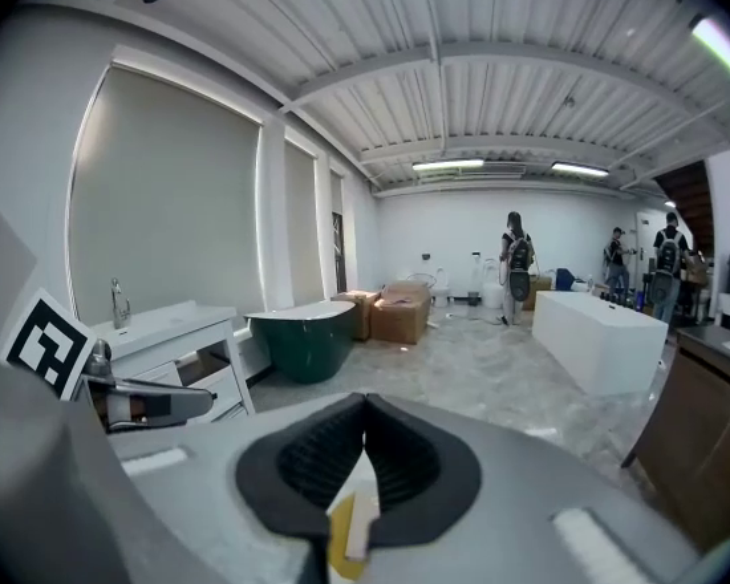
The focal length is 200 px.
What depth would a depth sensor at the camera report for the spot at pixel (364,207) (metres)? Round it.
The spot at pixel (364,207) appears at a camera distance of 3.5 m.
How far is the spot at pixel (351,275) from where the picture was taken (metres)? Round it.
The camera is separated from the spot at pixel (351,275) by 3.3 m.
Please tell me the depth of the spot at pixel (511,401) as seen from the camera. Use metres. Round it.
From the lens, the spot at pixel (511,401) is about 1.0 m away.
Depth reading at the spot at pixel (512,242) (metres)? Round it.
Looking through the camera, the spot at pixel (512,242) is about 2.2 m away.
